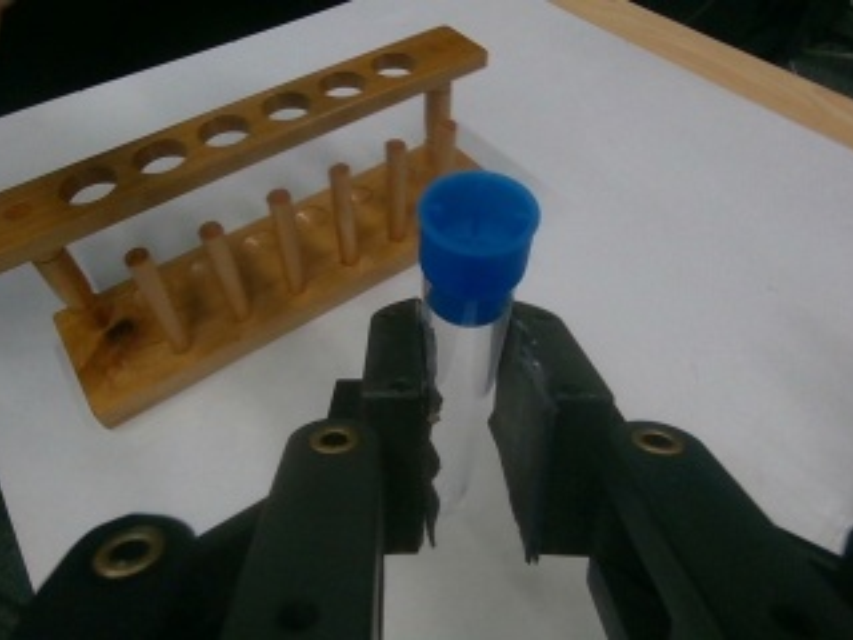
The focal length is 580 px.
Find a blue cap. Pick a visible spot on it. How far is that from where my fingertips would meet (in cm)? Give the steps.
Where the fingertips would meet: at (450, 353), depth ≈ 11.2 cm
Blue cap: at (478, 206), depth ≈ 6.3 cm
Forward = object depth - fingertip depth = 6.3 - 11.2 = -4.9 cm
Right of the fingertips ≈ -0.1 cm
Down from the fingertips ≈ -1.9 cm
Distance = √(forward² + right² + down²) = √((-4.9)² + (-0.1)² + (-1.9)²) = 5.3 cm
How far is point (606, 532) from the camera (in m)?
0.07
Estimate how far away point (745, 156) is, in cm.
36.9
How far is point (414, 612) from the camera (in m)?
0.21
